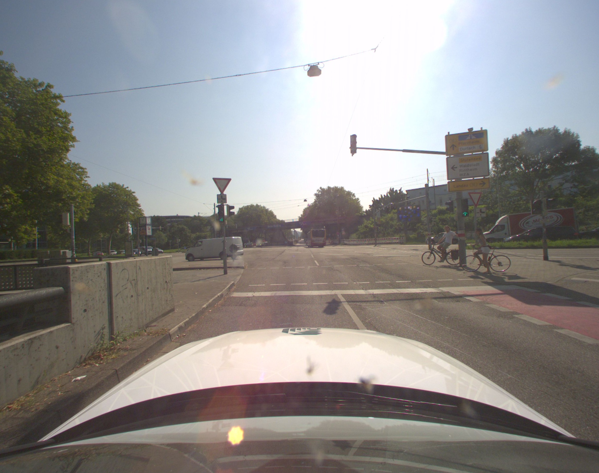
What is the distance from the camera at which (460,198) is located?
217 feet

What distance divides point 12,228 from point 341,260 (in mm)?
22351

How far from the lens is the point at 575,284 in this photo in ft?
22.1

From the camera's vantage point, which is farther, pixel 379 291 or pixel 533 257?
pixel 533 257

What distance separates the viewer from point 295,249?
31247 mm

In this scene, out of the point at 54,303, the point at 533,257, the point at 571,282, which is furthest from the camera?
the point at 533,257

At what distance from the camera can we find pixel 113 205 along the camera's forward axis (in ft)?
160

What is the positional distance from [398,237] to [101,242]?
2460 inches

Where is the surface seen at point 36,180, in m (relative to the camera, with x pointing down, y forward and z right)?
(-4.28, 18.48, -20.55)

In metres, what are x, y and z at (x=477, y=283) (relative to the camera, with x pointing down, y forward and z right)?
(1.42, 7.24, 5.41)

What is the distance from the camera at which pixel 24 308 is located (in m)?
5.82

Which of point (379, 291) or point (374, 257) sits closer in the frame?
point (379, 291)

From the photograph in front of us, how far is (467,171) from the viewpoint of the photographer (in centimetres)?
1073

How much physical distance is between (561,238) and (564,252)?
612cm

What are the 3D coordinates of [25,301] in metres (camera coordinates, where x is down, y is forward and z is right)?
(1.58, 5.81, -6.75)

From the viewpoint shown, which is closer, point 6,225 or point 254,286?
point 254,286

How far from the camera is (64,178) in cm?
2042

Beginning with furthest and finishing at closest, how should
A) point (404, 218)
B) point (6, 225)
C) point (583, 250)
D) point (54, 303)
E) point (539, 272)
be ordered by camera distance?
point (404, 218) → point (6, 225) → point (583, 250) → point (539, 272) → point (54, 303)

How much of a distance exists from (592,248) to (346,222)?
140 feet

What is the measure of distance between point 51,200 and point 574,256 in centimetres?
3559

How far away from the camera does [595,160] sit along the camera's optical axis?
2462cm

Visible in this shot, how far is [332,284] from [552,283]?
20.6 feet

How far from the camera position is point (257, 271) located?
38.4ft
